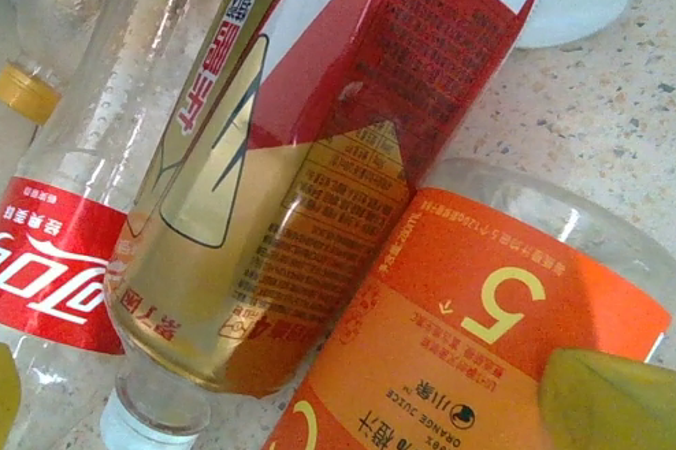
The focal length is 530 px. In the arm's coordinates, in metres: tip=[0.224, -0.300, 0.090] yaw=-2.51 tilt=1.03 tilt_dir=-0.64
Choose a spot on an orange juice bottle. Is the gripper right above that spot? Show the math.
Orange juice bottle: pixel (461, 357)
Where the gripper would land: (323, 387)
Offset right in the image ≈ 0.029 m
Offset up in the image ≈ 0.004 m
Image right, in the arm's axes = (cos(yaw), sin(yaw)) = (cos(-2.51), sin(-2.51)) = (-0.807, -0.590)
Image up, in the arm's axes = (-sin(yaw), cos(yaw)) = (0.590, -0.807)
Move = offset right × image right + offset up × image up = 0.029 × (-0.807, -0.590) + 0.004 × (0.590, -0.807) = (-0.021, -0.020) m
Target = tip + move = (0.224, -0.300) + (-0.021, -0.020) = (0.203, -0.320) m
Length of the move = √((-0.021)² + (-0.020)²) = 0.029 m
Lined up (within 0.02 m)? 0.029 ≥ 0.02, so no
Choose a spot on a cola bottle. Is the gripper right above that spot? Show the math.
Cola bottle: pixel (37, 275)
Where the gripper would land: (323, 387)
Offset right in the image ≈ -0.094 m
Offset up in the image ≈ 0.037 m
Image right, in the arm's axes = (cos(yaw), sin(yaw)) = (cos(-2.51), sin(-2.51)) = (-0.807, -0.590)
Image up, in the arm's axes = (-sin(yaw), cos(yaw)) = (0.590, -0.807)
Move = offset right × image right + offset up × image up = -0.094 × (-0.807, -0.590) + 0.037 × (0.590, -0.807) = (0.098, 0.026) m
Target = tip + move = (0.224, -0.300) + (0.098, 0.026) = (0.322, -0.274) m
Length of the move = √(0.098² + 0.026²) = 0.101 m
Lined up (within 0.02 m)? 0.101 ≥ 0.02, so no
